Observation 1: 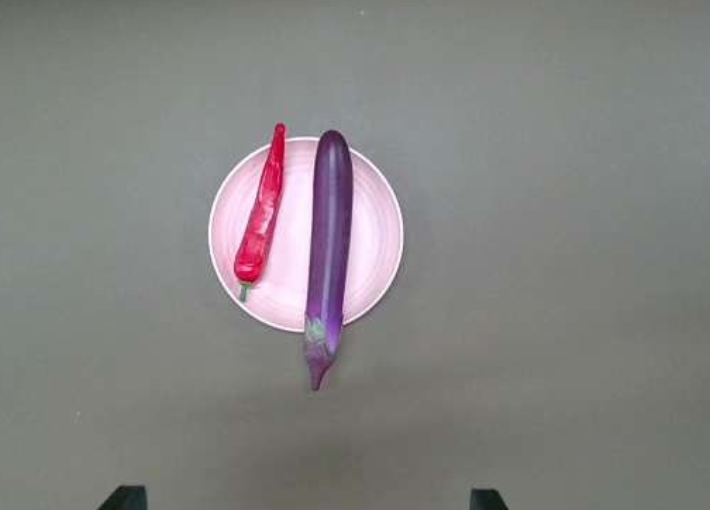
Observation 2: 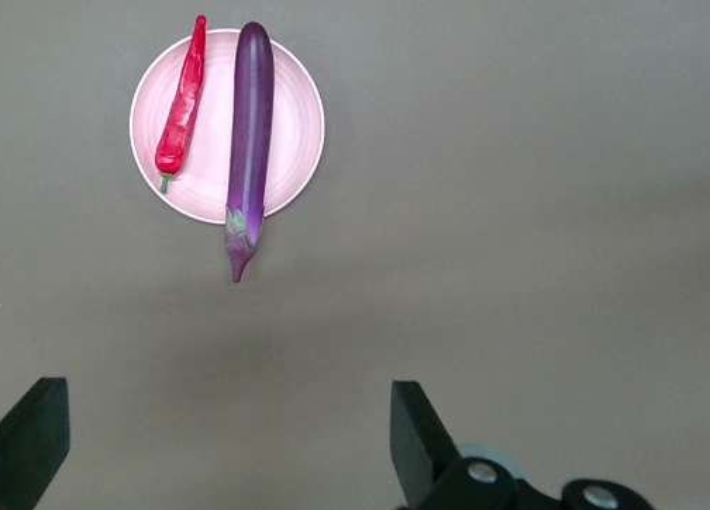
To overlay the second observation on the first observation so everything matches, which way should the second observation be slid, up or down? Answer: Down.
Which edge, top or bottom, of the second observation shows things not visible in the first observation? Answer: Bottom.
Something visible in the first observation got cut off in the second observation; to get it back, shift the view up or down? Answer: Up.
